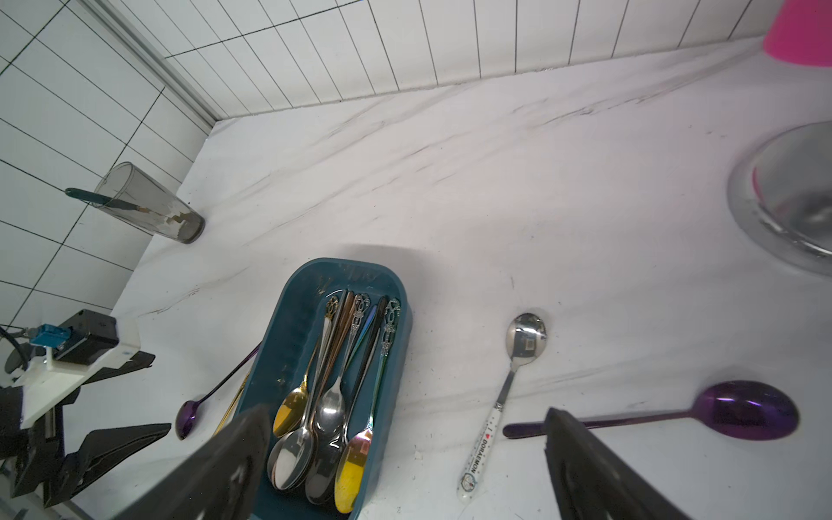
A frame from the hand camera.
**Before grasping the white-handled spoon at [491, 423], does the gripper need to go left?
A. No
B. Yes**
A

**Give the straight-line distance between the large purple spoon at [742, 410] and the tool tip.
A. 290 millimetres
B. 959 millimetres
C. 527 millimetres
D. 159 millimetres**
A

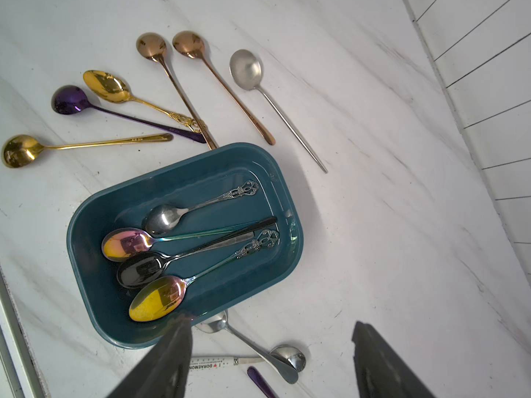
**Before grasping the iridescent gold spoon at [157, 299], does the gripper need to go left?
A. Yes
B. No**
A

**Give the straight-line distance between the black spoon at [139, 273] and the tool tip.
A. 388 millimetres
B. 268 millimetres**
B

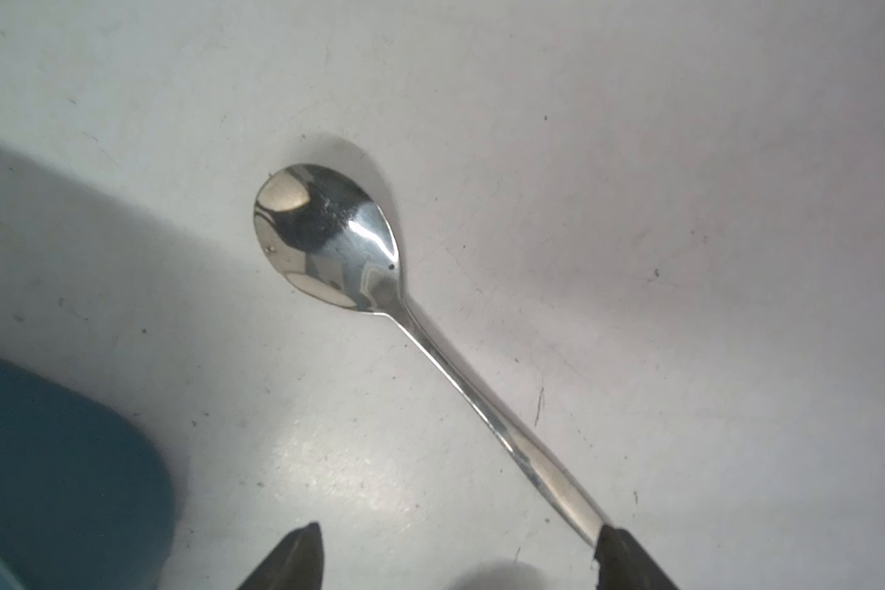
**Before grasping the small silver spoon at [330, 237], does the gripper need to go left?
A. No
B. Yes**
B

